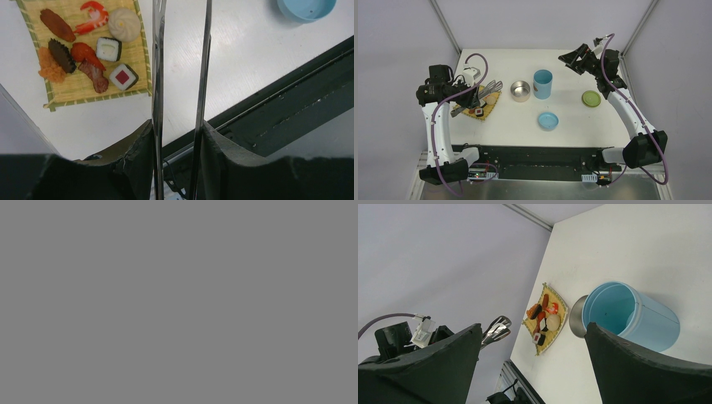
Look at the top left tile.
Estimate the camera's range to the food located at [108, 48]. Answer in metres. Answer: Approximately 0.336 m
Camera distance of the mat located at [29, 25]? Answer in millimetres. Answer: Approximately 327 mm
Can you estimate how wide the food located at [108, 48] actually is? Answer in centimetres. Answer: Approximately 4.4 cm
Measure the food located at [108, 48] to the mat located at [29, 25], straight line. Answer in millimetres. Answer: Approximately 149 mm
